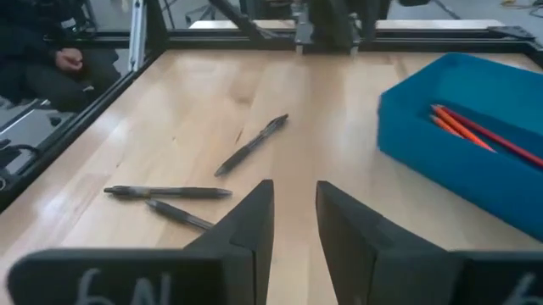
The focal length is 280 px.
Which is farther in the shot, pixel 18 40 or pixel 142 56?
pixel 18 40

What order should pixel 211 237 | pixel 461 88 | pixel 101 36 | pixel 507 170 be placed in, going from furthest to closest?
pixel 101 36 > pixel 461 88 > pixel 507 170 > pixel 211 237

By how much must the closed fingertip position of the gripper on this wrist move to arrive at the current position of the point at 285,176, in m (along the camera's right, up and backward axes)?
(0.006, -0.010, -0.203)

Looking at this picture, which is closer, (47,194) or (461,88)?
(47,194)

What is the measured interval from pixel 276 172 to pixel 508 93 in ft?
1.035

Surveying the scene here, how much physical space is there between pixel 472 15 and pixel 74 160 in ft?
12.442

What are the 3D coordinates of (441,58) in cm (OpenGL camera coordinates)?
(22.8, 12.3, -36.3)

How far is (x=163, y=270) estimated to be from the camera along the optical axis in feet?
0.116

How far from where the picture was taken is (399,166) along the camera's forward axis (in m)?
0.317

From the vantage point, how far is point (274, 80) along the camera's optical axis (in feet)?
1.573

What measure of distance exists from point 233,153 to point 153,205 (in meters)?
0.111

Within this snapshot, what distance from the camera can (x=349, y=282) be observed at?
0.075m

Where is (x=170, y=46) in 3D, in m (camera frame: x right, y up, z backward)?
(-0.221, 0.233, -0.607)

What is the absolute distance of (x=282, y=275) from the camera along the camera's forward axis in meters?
0.230

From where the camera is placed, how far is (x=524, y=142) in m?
0.334

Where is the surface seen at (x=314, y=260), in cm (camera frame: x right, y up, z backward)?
(3.8, -9.5, -23.9)

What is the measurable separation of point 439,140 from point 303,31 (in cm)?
38.4

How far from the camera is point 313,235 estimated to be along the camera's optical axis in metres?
0.257

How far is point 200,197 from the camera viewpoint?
0.296 meters

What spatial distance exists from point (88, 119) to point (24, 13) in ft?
3.847

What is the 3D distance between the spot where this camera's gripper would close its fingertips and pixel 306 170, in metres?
0.211

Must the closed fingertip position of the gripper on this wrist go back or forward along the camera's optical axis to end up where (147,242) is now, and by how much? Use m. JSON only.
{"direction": "forward", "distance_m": 0.149}

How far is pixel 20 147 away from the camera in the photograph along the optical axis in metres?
0.334

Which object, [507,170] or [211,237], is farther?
[507,170]

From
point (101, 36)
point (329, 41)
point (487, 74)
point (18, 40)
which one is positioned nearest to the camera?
point (487, 74)

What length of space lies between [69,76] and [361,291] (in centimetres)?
156.9

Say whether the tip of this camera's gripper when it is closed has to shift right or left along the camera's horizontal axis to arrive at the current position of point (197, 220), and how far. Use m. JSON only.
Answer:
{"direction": "left", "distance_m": 0.082}
